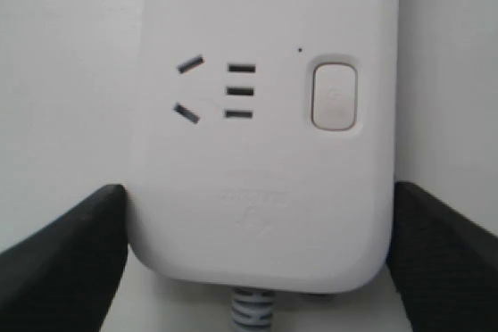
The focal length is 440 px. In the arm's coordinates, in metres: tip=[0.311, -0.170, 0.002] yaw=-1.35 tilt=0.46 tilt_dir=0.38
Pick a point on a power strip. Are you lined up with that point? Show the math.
Power strip: pixel (261, 180)
Where the gripper would land: (260, 233)
Gap right in the image: about 0.001 m
Gap up in the image: about 0.015 m
Image right, in the arm's axes = (cos(yaw), sin(yaw)) = (cos(-1.35), sin(-1.35)) = (0.219, -0.976)
Image up, in the arm's axes = (-sin(yaw), cos(yaw)) = (0.976, 0.219)
Move = gap right * image right + gap up * image up = 0.001 * (0.219, -0.976) + 0.015 * (0.976, 0.219) = (0.015, 0.002) m
New position = tip + move = (0.311, -0.170) + (0.015, 0.002) = (0.326, -0.168) m
Distance to move = sqrt(0.015^2 + 0.002^2) = 0.015 m
Lined up (within 0.02 m)? 0.015 < 0.02, so yes
